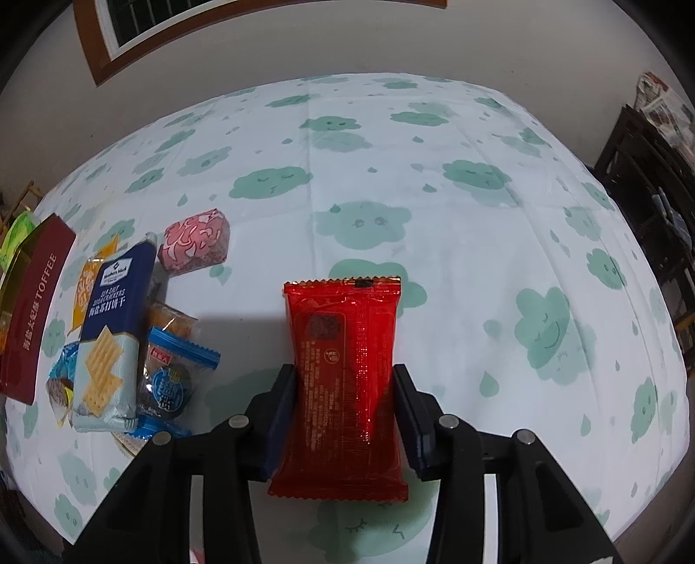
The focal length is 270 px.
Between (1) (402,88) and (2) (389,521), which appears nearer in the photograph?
(2) (389,521)

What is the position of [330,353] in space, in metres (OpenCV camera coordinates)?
(-0.005, 0.023, 0.112)

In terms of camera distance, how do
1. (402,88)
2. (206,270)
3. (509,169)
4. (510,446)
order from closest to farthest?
(510,446) → (206,270) → (509,169) → (402,88)

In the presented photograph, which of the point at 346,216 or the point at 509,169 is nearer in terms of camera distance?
the point at 346,216

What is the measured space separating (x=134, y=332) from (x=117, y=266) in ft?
0.167

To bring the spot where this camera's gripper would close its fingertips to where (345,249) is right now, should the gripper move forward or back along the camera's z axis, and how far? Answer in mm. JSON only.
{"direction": "forward", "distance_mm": 36}

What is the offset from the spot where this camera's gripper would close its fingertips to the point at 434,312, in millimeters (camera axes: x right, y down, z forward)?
(50, -29, 14)

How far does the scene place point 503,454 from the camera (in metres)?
0.061

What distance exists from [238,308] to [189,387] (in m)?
0.055

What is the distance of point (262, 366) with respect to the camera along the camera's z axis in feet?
0.438

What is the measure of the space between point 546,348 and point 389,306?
0.108 meters

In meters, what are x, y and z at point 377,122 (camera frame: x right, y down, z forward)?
(0.039, -0.198, 0.249)

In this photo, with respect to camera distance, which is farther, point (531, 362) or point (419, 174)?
point (419, 174)

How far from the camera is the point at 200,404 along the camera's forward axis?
4.87 inches

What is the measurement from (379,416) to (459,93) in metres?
0.497

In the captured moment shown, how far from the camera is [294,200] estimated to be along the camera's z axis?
7.48 inches

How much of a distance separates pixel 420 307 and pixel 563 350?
0.339 ft

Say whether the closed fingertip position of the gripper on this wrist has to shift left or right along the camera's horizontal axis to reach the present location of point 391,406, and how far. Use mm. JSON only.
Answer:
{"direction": "right", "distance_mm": 19}

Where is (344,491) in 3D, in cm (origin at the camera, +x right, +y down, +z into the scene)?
(0.1, 7.6, 8.5)

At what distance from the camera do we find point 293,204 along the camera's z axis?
18.7cm

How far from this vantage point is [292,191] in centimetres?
19.6

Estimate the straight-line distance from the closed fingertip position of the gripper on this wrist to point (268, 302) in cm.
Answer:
6.1

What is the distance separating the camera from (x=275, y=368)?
0.133m

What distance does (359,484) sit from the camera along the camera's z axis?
86mm

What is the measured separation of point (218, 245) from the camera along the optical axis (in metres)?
0.157

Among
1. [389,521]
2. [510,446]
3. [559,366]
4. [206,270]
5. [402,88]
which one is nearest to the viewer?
[510,446]

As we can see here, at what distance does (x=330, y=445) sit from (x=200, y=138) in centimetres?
37.4
